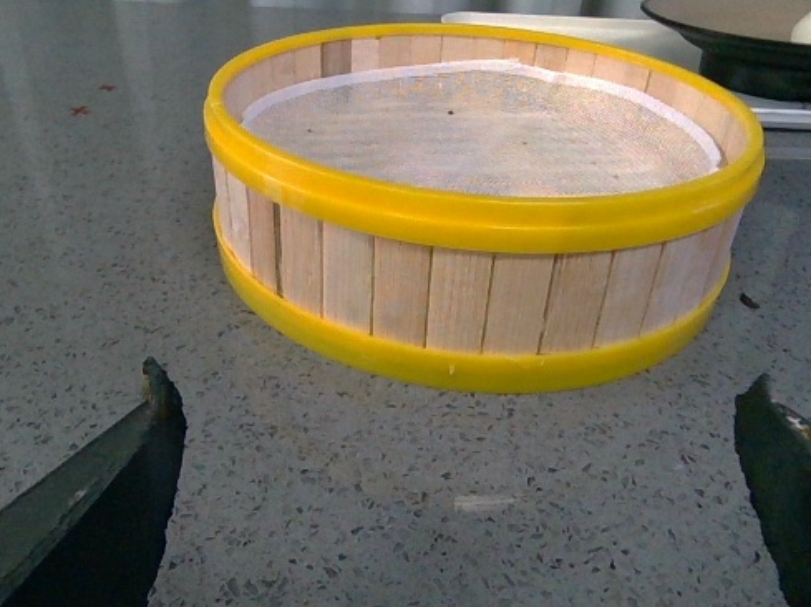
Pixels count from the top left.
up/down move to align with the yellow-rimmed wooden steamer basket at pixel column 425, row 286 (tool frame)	down by 1.2in
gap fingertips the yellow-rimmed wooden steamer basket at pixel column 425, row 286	3.7in
